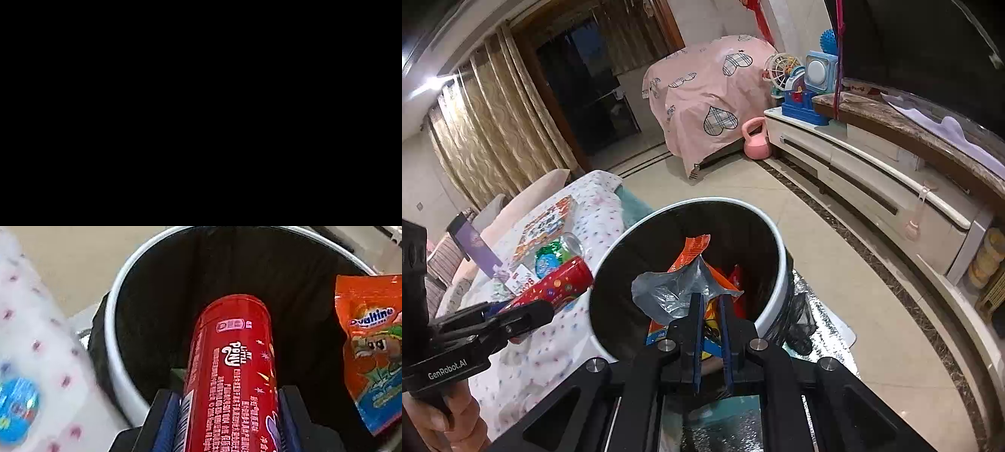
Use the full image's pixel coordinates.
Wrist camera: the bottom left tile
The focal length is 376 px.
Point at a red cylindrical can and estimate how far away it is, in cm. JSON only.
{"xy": [226, 420], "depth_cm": 9.1}
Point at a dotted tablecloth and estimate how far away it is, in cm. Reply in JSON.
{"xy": [28, 329], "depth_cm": 21.0}
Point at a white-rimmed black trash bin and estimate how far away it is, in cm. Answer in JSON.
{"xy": [144, 280], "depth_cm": 24.5}
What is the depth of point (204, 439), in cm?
8.7
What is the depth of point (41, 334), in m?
0.210
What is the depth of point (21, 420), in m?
0.169
